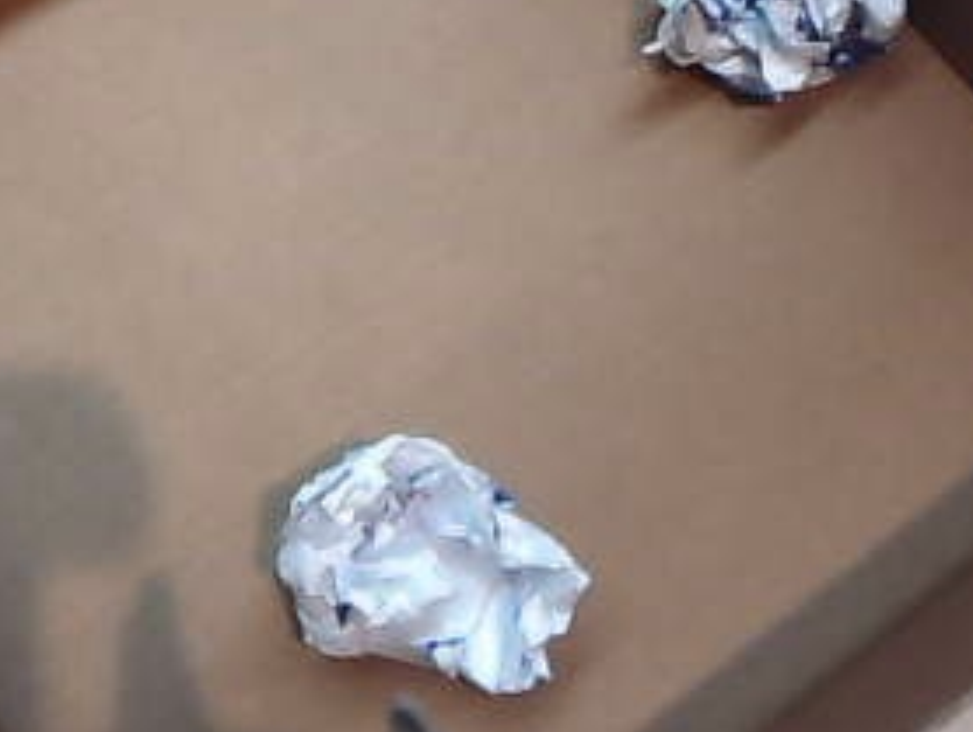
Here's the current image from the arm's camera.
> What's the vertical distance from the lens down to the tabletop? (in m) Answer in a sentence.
The lens's height over the tabletop is 0.256 m.
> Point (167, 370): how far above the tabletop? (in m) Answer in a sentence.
Relative to the tabletop, the height of point (167, 370) is 0.000 m.
